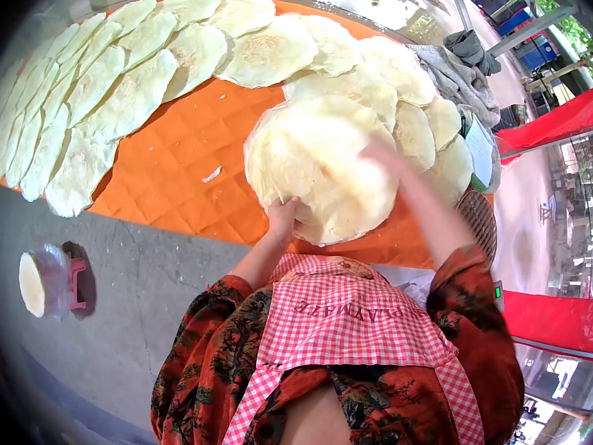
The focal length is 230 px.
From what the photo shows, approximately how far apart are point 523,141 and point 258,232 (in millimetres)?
2197

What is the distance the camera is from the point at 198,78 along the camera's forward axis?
1.765ft

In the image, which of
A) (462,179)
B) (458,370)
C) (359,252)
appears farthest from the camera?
(462,179)

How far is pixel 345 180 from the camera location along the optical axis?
536 millimetres

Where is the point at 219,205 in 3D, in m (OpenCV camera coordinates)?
(-0.185, -0.041, 0.529)

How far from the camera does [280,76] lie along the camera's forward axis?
58.5 centimetres

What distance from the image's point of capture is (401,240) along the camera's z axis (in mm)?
658

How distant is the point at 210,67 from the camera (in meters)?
0.538

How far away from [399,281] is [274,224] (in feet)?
3.640

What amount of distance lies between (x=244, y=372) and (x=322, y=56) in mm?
861

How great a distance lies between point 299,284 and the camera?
0.325 m

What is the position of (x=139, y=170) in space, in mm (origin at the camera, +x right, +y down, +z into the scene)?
(-426, -138, 495)

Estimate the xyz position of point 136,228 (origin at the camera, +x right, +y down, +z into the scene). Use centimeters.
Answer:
(-99.0, 3.2, 115.0)

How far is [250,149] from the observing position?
547mm

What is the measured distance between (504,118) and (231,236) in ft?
8.882

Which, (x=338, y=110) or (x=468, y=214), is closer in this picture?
(x=338, y=110)

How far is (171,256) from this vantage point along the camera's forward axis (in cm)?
118.9

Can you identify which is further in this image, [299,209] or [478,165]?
[478,165]

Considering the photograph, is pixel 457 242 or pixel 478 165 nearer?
pixel 457 242

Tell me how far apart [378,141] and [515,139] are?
1919 mm

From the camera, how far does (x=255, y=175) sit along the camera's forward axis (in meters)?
0.536

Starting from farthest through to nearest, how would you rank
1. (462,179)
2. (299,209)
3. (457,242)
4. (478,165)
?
(478,165)
(462,179)
(299,209)
(457,242)

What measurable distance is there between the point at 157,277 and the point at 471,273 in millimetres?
1453
